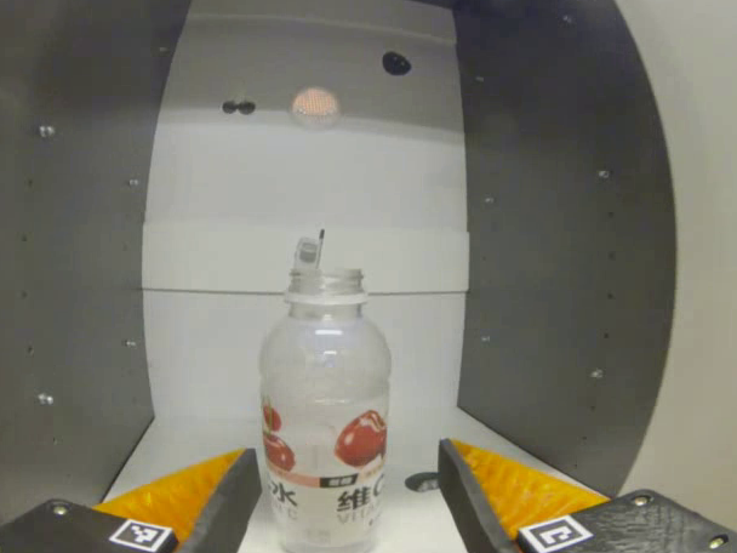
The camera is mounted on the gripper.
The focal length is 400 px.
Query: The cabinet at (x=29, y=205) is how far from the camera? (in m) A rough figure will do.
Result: Its depth is about 0.15 m.
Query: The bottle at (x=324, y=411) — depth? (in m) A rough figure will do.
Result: Looks like 0.16 m.
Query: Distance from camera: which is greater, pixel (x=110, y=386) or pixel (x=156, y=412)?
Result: Pixel (x=156, y=412) is deeper.
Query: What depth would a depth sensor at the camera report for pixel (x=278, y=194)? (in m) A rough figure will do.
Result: I'd say 0.40 m.
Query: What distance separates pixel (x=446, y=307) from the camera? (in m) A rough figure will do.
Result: Around 0.46 m.
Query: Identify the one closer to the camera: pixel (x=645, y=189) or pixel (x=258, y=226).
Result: Looks like pixel (x=645, y=189).
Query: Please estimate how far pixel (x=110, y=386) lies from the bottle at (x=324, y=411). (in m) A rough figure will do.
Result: Around 0.22 m.
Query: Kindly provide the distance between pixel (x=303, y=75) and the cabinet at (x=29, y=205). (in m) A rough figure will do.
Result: Roughly 0.36 m.
